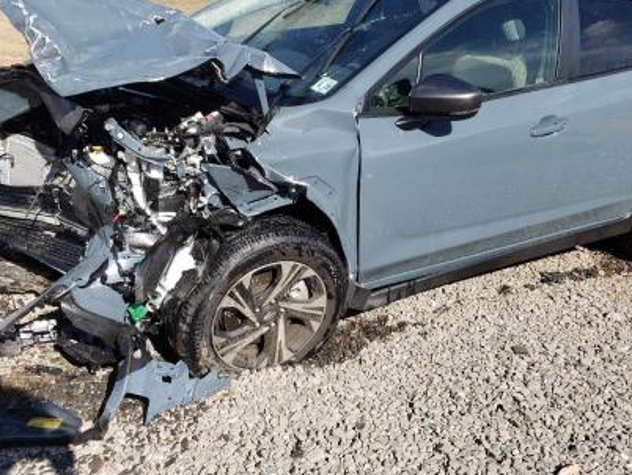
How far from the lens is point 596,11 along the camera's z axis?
15.3 feet

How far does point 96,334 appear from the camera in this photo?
3.60m

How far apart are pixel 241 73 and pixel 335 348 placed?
145cm

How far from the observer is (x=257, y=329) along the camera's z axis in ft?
12.9

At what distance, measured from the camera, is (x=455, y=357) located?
4336mm

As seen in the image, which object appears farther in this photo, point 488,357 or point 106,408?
point 488,357

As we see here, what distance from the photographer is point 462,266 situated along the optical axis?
14.7ft

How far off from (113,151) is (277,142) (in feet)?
2.55

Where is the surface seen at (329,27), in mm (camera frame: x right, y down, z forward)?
(68, -1079, 4391)

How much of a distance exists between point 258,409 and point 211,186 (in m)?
1.01

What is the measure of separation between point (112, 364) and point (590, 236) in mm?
2849

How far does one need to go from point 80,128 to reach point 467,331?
7.41 feet

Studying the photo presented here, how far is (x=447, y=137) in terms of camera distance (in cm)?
407

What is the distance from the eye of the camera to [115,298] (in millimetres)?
3663

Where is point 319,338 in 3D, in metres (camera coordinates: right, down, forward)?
(0.02, 0.49, 4.16)

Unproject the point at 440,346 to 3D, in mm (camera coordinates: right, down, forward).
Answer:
(647, 566, 4433)

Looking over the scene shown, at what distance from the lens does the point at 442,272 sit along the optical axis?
174 inches

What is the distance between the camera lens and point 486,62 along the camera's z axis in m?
4.25

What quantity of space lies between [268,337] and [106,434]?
0.86 meters

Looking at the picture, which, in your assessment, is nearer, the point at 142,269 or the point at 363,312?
the point at 142,269
